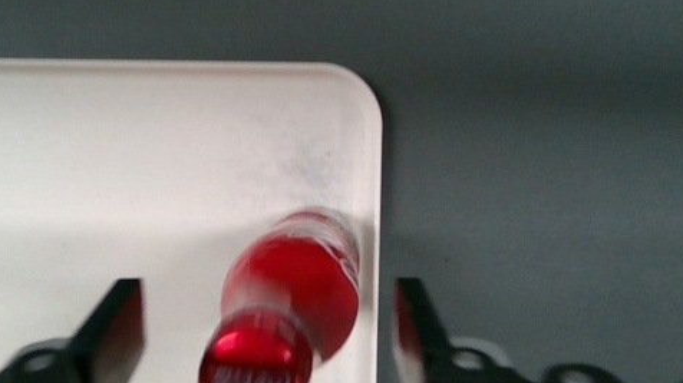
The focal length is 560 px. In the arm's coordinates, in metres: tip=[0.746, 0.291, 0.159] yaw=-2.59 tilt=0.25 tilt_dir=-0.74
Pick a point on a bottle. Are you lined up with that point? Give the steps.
Bottle: at (283, 313)
Where the gripper would land: (280, 269)
Gap right in the image ≈ 0.005 m
Gap up in the image ≈ -0.008 m
Image right, in the arm's axes = (cos(yaw), sin(yaw)) = (cos(-2.59), sin(-2.59)) = (-0.852, -0.524)
Image up, in the arm's axes = (-sin(yaw), cos(yaw)) = (0.524, -0.852)
Move = gap right × image right + gap up × image up = 0.005 × (-0.852, -0.524) + (-0.008) × (0.524, -0.852) = (-0.008, 0.004) m
Target = tip + move = (0.746, 0.291) + (-0.008, 0.004) = (0.738, 0.295) m
Distance to move = √((-0.008)² + 0.004²) = 0.009 m
Lined up (within 0.02 m)? 0.009 < 0.02, so yes
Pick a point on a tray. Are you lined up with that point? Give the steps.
Tray: at (48, 197)
Where the gripper would land: (280, 269)
Gap right in the image ≈ -0.152 m
Gap up in the image ≈ 0.024 m
Image right, in the arm's axes = (cos(yaw), sin(yaw)) = (cos(-2.59), sin(-2.59)) = (-0.852, -0.524)
Image up, in the arm's axes = (-sin(yaw), cos(yaw)) = (0.524, -0.852)
Move = gap right × image right + gap up × image up = -0.152 × (-0.852, -0.524) + 0.024 × (0.524, -0.852) = (0.142, 0.059) m
Target = tip + move = (0.746, 0.291) + (0.142, 0.059) = (0.888, 0.350) m
Distance to move = √(0.142² + 0.059²) = 0.154 m
Lined up (within 0.02 m)? 0.154 ≥ 0.02, so no
